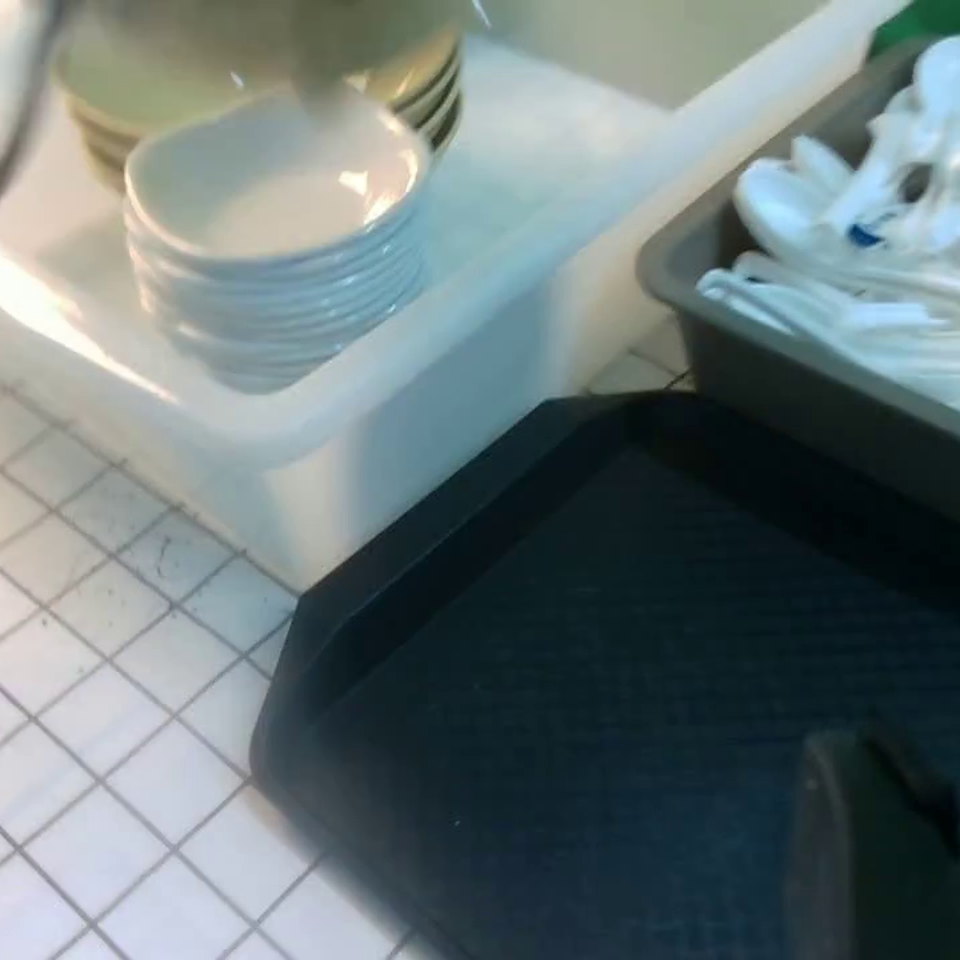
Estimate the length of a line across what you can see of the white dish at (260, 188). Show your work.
True size ≈ 13.0 cm
Edge pixels: (134, 215), (427, 142)
Size in pixels = sqrt((427 - 134)^2 + (215 - 142)^2) = 302 px
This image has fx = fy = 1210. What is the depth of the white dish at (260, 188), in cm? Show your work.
Depth = focal length * true size / size in pixels = 1210 * 13.0 / 302 = 52.1 cm
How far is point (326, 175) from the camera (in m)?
0.553
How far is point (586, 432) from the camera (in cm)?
60.2
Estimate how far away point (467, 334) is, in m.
0.485
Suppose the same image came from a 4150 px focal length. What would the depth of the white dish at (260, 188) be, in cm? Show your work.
Depth = focal length * true size / size in pixels = 4150 * 13.0 / 302 = 178.6 cm
